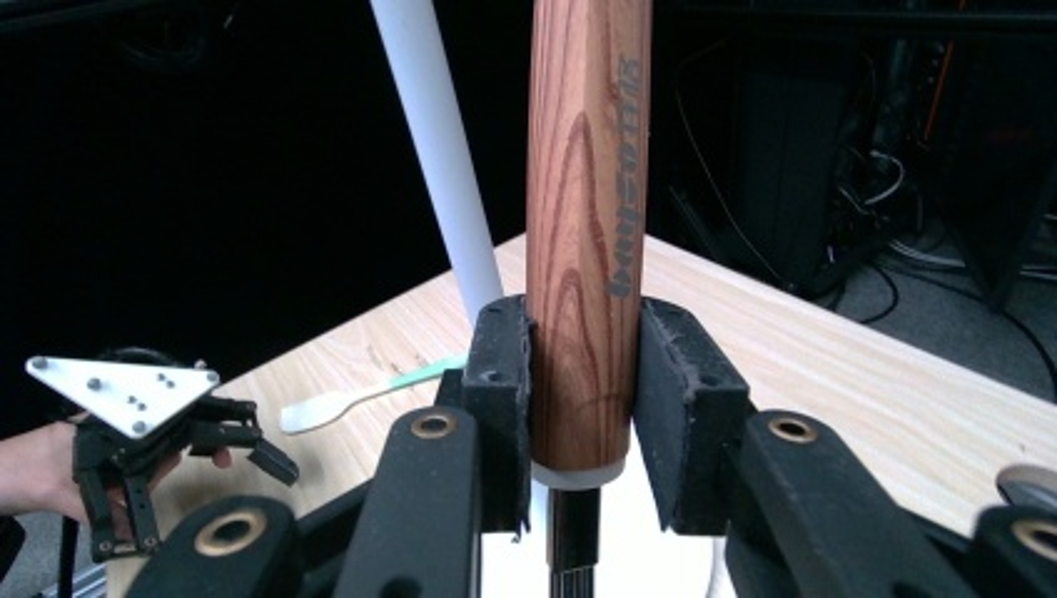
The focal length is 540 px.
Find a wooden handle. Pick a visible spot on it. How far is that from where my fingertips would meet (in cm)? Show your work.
Where the fingertips would meet: pixel (570, 330), depth: about 11.2 cm
Wooden handle: pixel (589, 105), depth: about 8.5 cm
Ahead = object depth - fingertip depth = 8.5 - 11.2 = -2.7 cm
Right of the fingertips: about 0.1 cm
Down from the fingertips: about -3.7 cm
Total distance = sqrt(ahead^2 + right^2 + down^2) = sqrt((-2.7)^2 + 0.1^2 + (-3.7)^2) = 4.6 cm
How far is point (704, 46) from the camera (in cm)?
130.8
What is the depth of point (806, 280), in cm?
147.6
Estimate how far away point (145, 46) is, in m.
0.845
